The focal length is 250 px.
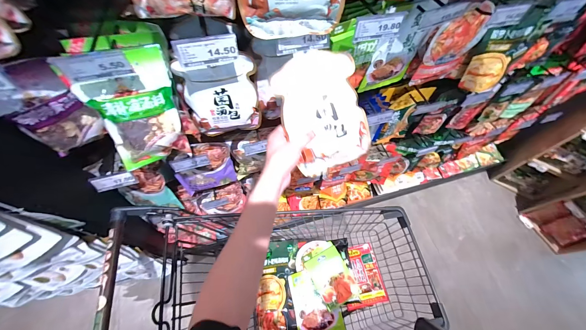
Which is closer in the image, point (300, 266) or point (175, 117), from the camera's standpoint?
point (175, 117)

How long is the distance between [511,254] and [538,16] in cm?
137.6

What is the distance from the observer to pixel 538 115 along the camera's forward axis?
123.0cm

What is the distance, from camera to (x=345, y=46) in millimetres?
544

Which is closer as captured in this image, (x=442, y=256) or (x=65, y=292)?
(x=65, y=292)

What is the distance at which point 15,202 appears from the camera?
489mm

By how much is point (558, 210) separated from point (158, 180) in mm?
2120

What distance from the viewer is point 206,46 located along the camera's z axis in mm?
403

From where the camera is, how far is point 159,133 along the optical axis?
0.506 meters

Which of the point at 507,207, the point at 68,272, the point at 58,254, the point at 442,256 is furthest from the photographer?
the point at 507,207

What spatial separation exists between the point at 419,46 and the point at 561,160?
53.97 inches

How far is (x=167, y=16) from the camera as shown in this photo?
1.259ft

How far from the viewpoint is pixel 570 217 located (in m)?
1.429

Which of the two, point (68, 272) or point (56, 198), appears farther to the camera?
point (68, 272)

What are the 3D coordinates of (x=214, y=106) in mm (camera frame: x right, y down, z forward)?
(-175, -131, 546)

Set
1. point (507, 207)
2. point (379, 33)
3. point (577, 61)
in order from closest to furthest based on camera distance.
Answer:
point (379, 33), point (577, 61), point (507, 207)

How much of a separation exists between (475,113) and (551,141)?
695 millimetres

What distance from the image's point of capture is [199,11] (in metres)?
0.383

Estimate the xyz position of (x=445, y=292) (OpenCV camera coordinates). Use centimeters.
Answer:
(85.5, 71.4, 137.8)

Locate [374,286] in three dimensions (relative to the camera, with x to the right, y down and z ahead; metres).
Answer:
(0.313, 0.467, 0.948)

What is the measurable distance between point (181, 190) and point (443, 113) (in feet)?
3.702

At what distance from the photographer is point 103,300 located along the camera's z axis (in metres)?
0.538

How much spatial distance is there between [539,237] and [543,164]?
17.75 inches
